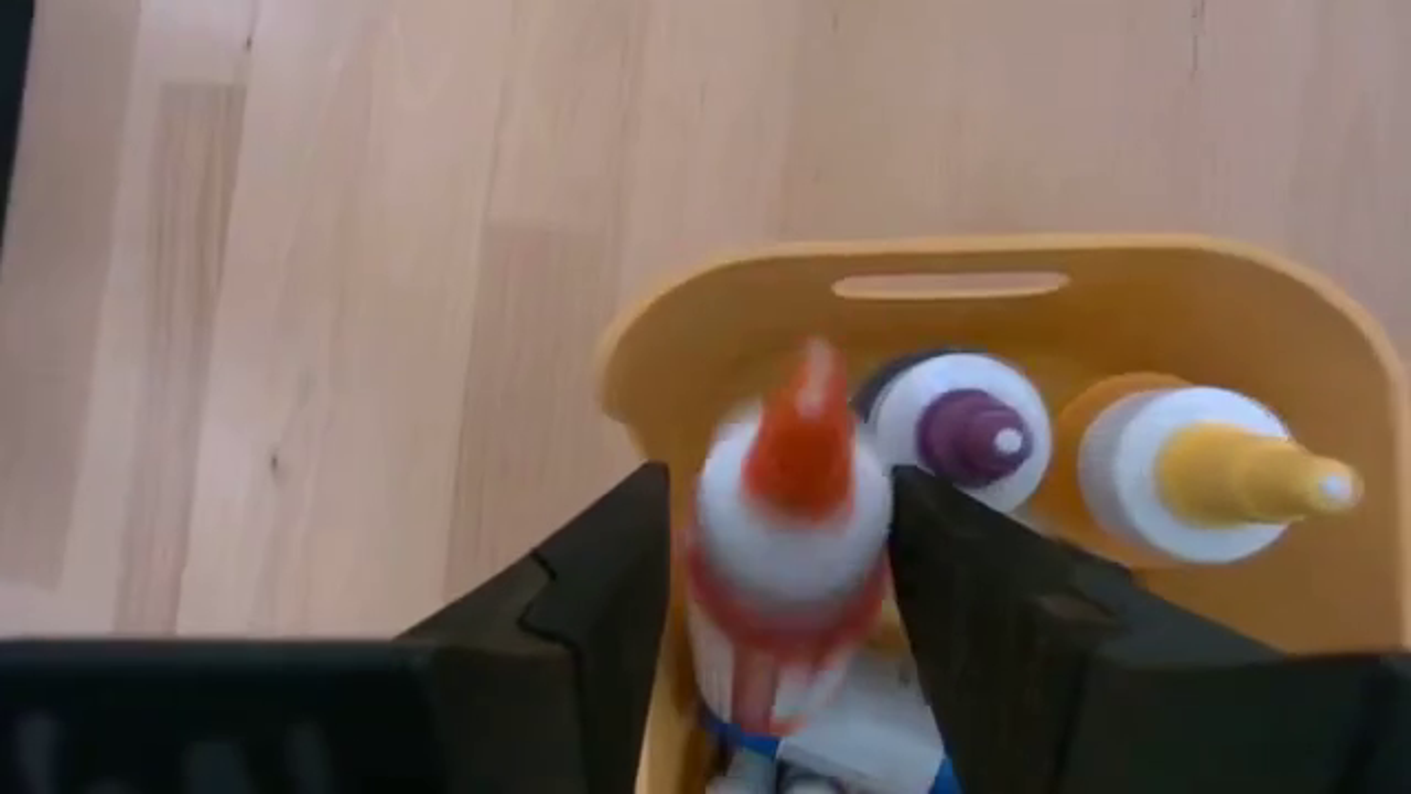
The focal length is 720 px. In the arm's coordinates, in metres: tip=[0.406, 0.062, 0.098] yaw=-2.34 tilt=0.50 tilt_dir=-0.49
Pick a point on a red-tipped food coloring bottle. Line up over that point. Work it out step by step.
Red-tipped food coloring bottle: pixel (788, 497)
Where the gripper would land: (772, 516)
Offset right in the picture ≈ 0.003 m
Offset up in the picture ≈ 0.003 m
Picture right, in the arm's axes = (cos(yaw), sin(yaw)) = (cos(-2.34), sin(-2.34)) = (-0.696, -0.718)
Picture up, in the arm's axes = (-sin(yaw), cos(yaw)) = (0.718, -0.696)
Move = offset right * picture right + offset up * picture up = 0.003 * (-0.696, -0.718) + 0.003 * (0.718, -0.696) = (0.000, -0.004) m
Goal = tip + move = (0.406, 0.062) + (0.000, -0.004) = (0.406, 0.058) m
Length of the move = sqrt(0.000^2 + (-0.004)^2) = 0.004 m
Already lined up (within 0.02 m)? 0.004 < 0.02, so yes
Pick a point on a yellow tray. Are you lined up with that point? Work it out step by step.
Yellow tray: pixel (660, 331)
Where the gripper would land: (772, 516)
Offset right in the picture ≈ -0.026 m
Offset up in the picture ≈ 0.037 m
Picture right, in the arm's axes = (cos(yaw), sin(yaw)) = (cos(-2.34), sin(-2.34)) = (-0.696, -0.718)
Picture up, in the arm's axes = (-sin(yaw), cos(yaw)) = (0.718, -0.696)
Move = offset right * picture right + offset up * picture up = -0.026 * (-0.696, -0.718) + 0.037 * (0.718, -0.696) = (0.045, -0.007) m
Goal = tip + move = (0.406, 0.062) + (0.045, -0.007) = (0.451, 0.055) m
Length of the move = sqrt(0.045^2 + (-0.007)^2) = 0.046 m
Lined up (within 0.02 m)? 0.046 >= 0.02, so no
